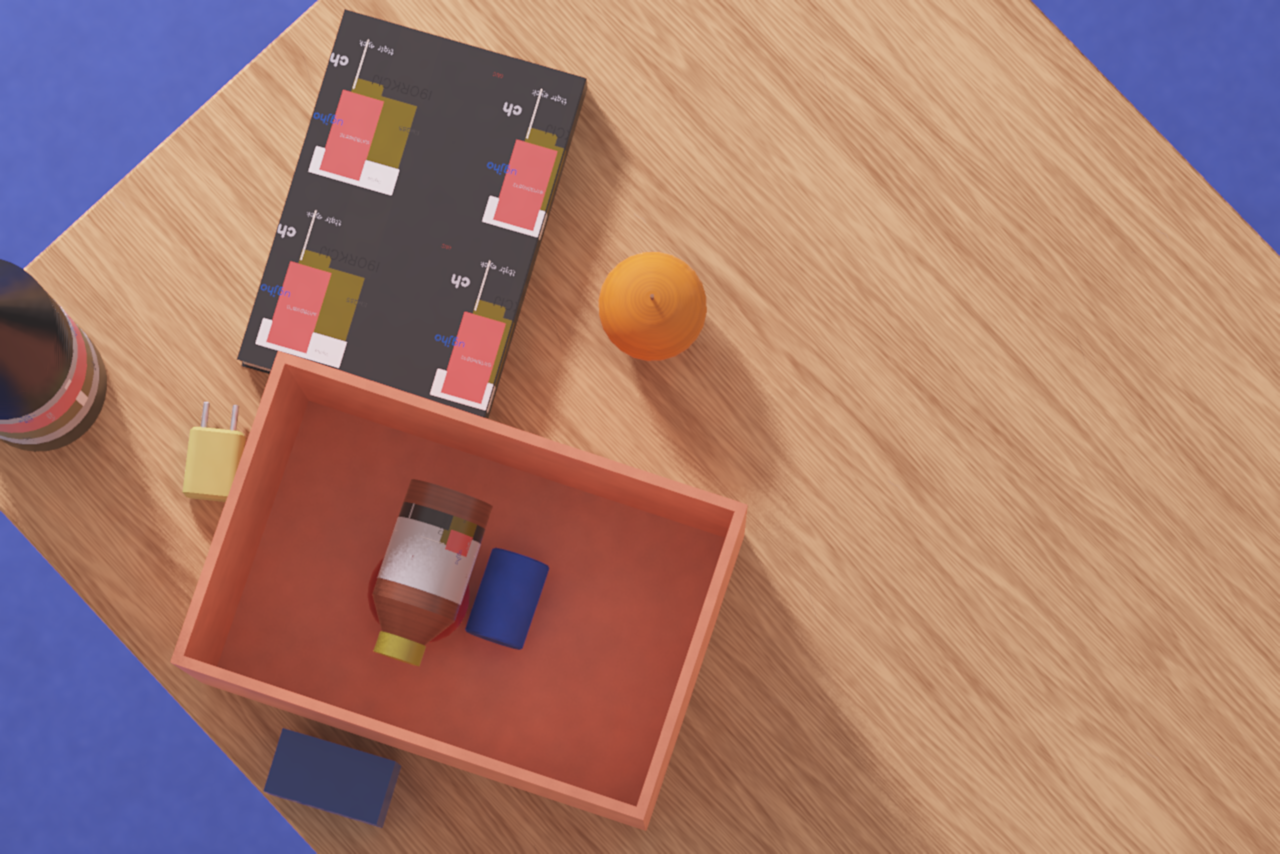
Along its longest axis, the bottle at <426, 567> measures 0.1 meters.
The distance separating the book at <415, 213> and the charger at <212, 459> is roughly 0.2 meters.
